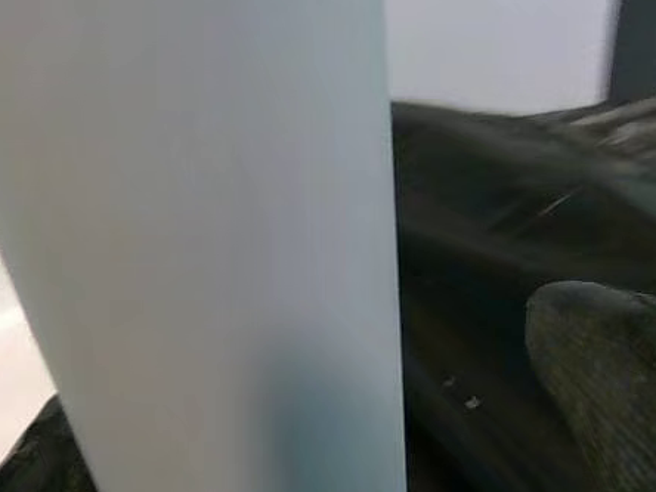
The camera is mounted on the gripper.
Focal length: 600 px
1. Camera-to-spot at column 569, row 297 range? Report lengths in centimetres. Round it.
Approx. 9 cm.
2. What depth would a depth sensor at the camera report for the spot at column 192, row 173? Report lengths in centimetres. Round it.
Approx. 5 cm.
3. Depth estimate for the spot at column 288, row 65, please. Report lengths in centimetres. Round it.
Approx. 5 cm.
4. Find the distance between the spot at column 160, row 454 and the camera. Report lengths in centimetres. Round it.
Approx. 6 cm.
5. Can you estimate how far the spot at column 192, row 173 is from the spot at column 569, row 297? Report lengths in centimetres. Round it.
Approx. 6 cm.
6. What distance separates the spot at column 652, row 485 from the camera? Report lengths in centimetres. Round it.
Approx. 7 cm.
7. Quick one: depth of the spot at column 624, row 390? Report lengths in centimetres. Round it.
Approx. 7 cm.
